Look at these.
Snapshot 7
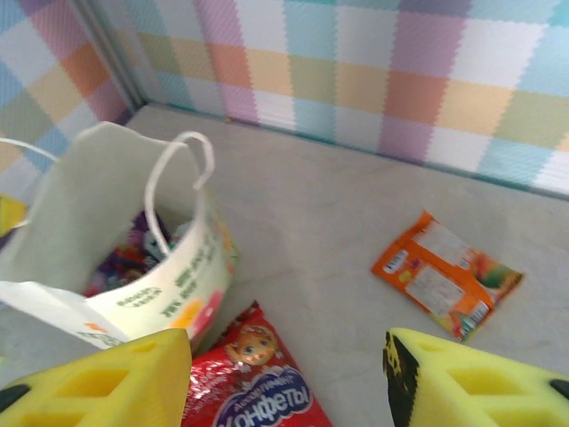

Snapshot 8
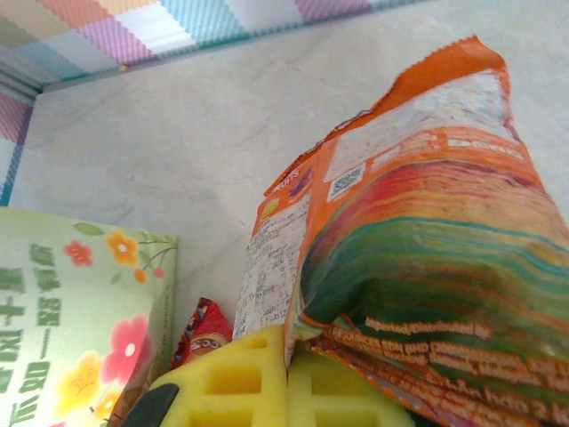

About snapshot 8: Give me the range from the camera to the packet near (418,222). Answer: 2.5 in
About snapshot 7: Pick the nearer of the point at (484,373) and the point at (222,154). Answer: the point at (484,373)
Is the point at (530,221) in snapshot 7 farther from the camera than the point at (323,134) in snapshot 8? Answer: yes
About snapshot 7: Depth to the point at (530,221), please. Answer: 21.5 in
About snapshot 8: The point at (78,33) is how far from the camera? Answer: 21.5 in
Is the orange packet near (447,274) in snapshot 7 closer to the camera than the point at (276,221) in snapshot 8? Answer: no
